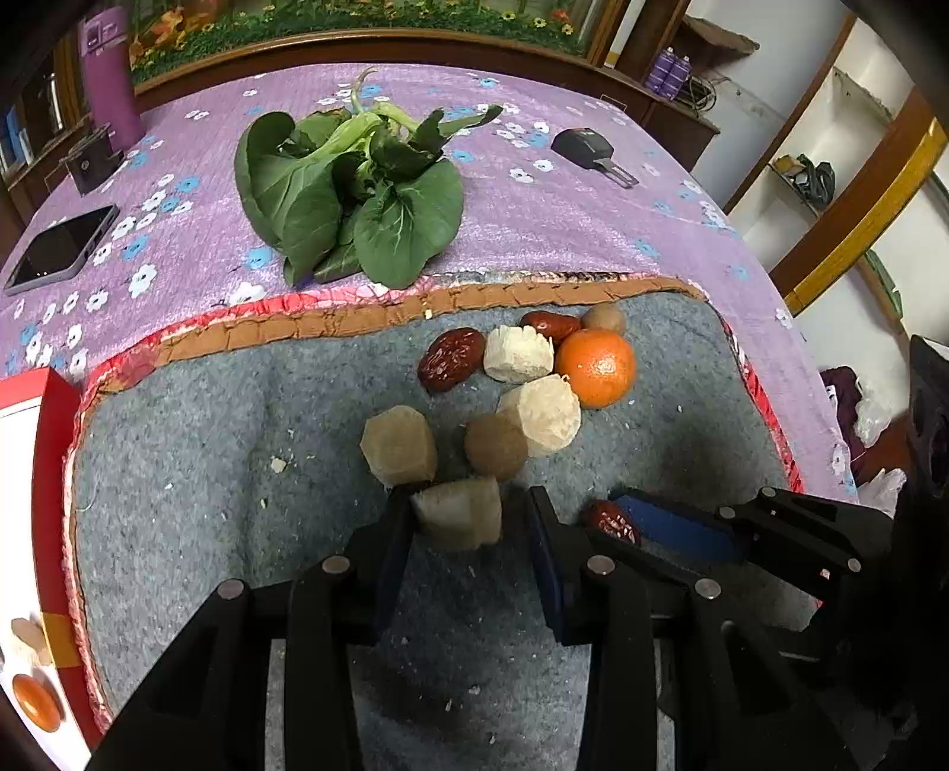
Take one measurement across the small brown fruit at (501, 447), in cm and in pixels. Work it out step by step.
Physical span ≈ 2.2 cm
Edge pixels: (464, 447), (527, 447)
Span in the image = 527 - 464 = 63 px
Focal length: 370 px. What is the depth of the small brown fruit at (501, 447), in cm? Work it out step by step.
Depth = focal length × physical span / span in the image = 370 × 2.2 / 63 = 12.9 cm
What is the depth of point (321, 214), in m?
0.13
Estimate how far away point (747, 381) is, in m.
0.19
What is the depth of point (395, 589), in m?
0.08
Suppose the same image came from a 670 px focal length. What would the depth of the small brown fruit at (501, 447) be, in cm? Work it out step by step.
Depth = focal length × physical span / span in the image = 670 × 2.2 / 63 = 23.4 cm
